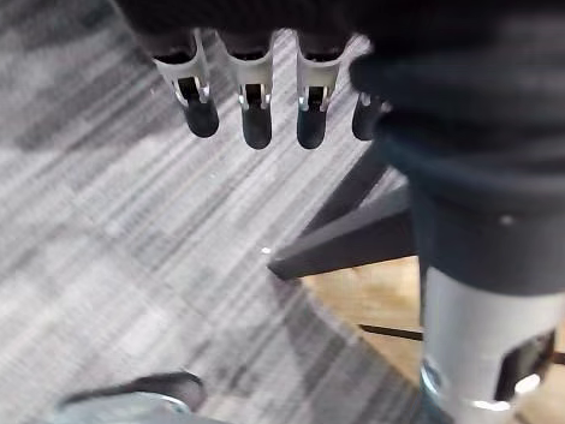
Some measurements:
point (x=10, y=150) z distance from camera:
63 centimetres
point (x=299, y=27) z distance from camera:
8 centimetres
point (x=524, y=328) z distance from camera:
7 centimetres
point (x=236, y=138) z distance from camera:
71 centimetres
